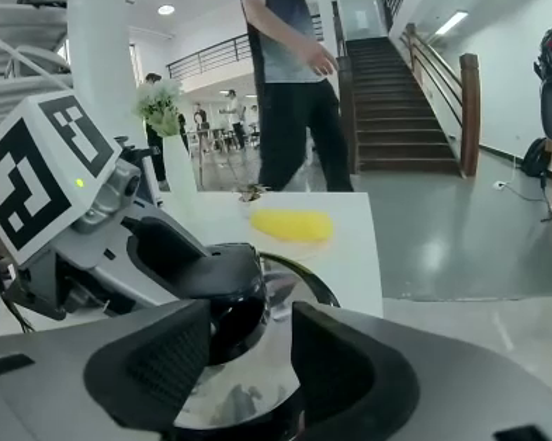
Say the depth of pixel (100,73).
0.653 m.

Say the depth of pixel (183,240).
0.186 m.

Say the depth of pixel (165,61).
5.509 m.

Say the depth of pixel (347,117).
2.138 m.

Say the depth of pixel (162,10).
4.178 m.

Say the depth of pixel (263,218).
0.402 m.

